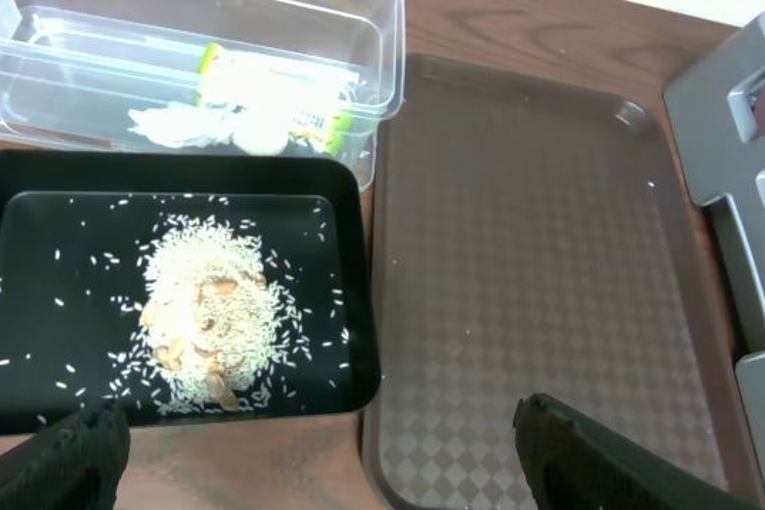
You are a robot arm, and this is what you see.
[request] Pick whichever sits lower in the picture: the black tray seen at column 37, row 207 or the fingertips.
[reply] The fingertips.
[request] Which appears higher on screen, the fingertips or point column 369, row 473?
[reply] The fingertips.
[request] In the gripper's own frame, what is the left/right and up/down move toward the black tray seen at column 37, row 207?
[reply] 8.3 inches to the left and 1.8 inches down.
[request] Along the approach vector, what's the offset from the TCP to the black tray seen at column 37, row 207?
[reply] 10.0 inches.
